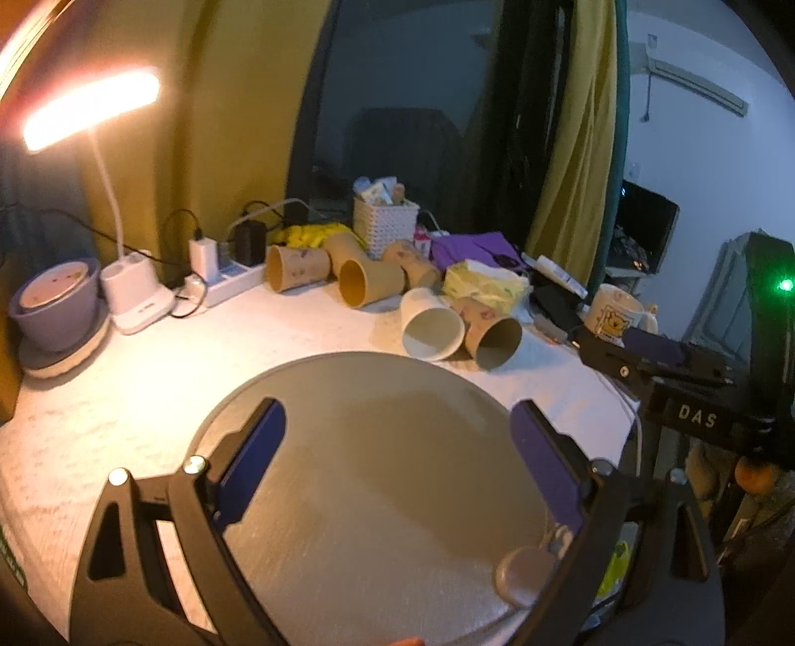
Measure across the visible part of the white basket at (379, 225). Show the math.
True span ≈ 11.7 cm
Edges: (353, 227), (414, 231)
Span in pixels = √((414 − 353)² + (231 − 227)²) = 61 px
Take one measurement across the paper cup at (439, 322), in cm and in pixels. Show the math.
True span ≈ 7.2 cm
Edges: (401, 326), (462, 321)
Span in pixels = √((462 − 401)² + (326 − 321)²) = 61 px
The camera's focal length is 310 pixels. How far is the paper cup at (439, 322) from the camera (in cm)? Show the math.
Distance from the camera = focal length × true span ÷ span in pixels = 310 × 7.2 ÷ 61 = 36.6 cm
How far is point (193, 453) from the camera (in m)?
0.198
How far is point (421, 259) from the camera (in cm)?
46.9
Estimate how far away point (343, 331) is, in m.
0.386
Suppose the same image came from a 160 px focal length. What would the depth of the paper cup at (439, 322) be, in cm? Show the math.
Distance from the camera = focal length × true span ÷ span in pixels = 160 × 7.2 ÷ 61 = 18.9 cm
